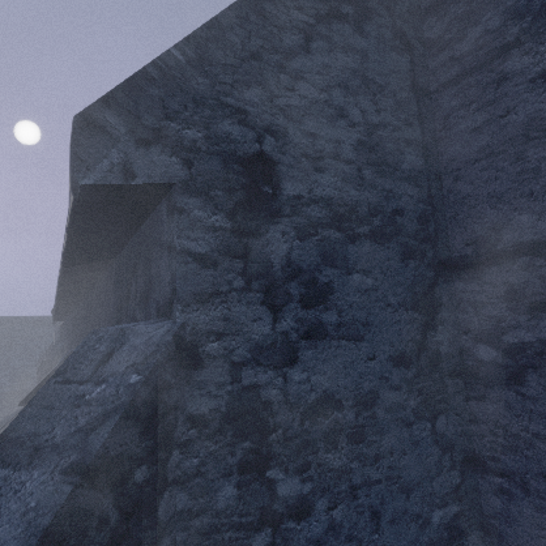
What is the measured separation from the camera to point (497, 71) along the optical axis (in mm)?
3322

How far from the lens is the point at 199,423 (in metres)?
2.33

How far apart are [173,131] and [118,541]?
7.14 ft

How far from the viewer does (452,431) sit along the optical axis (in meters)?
3.27

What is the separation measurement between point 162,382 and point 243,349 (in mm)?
582

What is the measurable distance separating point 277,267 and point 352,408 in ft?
3.59

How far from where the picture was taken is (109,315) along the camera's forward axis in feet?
15.6

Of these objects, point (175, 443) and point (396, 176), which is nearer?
point (175, 443)

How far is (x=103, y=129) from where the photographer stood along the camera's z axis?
7.67 feet

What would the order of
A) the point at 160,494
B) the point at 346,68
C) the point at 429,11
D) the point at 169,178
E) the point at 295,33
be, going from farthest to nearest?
the point at 429,11 → the point at 346,68 → the point at 295,33 → the point at 169,178 → the point at 160,494

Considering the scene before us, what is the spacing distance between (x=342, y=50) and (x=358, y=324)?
220 cm

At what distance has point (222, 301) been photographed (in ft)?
8.28

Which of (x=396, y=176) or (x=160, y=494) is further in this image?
(x=396, y=176)

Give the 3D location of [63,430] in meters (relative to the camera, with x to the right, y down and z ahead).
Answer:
(-0.96, 0.71, 1.87)

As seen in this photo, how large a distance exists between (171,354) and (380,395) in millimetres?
1603

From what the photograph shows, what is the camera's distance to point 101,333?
2468mm

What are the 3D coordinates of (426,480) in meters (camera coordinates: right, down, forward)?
(1.11, 1.51, 3.08)

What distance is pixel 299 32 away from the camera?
319 centimetres

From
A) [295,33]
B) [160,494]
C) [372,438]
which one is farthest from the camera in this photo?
[295,33]

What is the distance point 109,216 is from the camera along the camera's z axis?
115 inches

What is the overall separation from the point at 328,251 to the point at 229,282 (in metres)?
0.82

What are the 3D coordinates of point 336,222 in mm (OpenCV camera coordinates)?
(456, -367, 3067)

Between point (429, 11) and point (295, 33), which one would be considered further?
point (429, 11)
